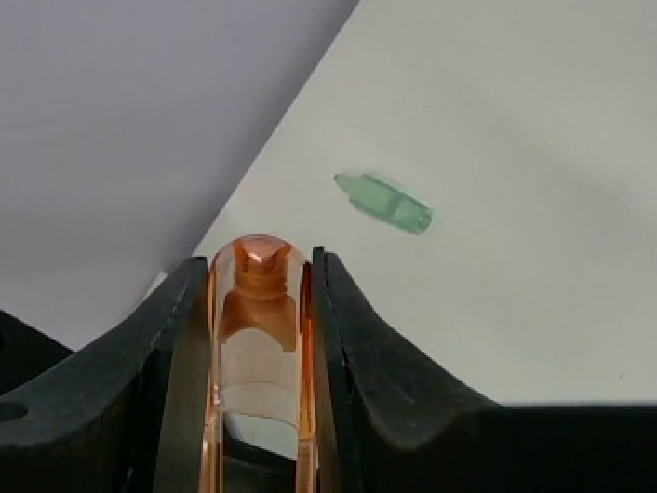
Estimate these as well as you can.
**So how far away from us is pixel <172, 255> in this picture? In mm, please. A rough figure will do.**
782

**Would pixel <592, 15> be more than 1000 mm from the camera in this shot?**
No

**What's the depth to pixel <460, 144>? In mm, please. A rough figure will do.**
527

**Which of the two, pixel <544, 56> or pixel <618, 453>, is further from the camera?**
pixel <544, 56>

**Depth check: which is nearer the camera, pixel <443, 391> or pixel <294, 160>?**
pixel <443, 391>

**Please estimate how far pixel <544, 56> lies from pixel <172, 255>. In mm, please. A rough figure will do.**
445

